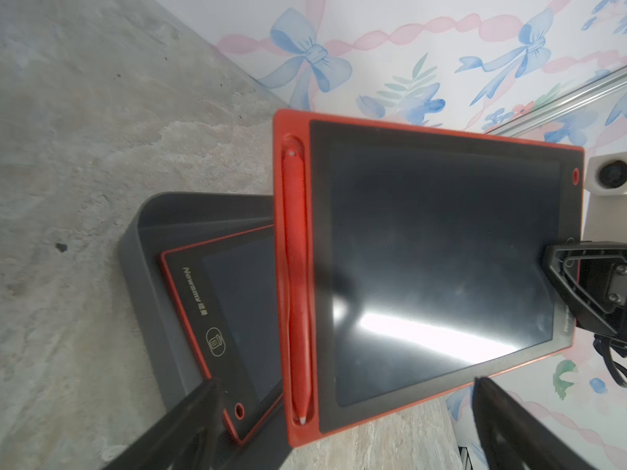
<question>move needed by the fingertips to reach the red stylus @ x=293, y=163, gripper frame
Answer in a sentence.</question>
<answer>Head 2 cm left, 6 cm up and 5 cm forward.</answer>
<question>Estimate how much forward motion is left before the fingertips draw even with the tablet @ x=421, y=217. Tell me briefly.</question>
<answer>About 7 cm along the axis.</answer>
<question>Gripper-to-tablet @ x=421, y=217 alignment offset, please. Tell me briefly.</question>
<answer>Roughly 4 cm right and 3 cm up.</answer>
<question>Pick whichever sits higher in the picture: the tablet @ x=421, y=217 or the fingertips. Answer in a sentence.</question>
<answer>In the picture, the tablet @ x=421, y=217 appears higher than the fingertips.</answer>
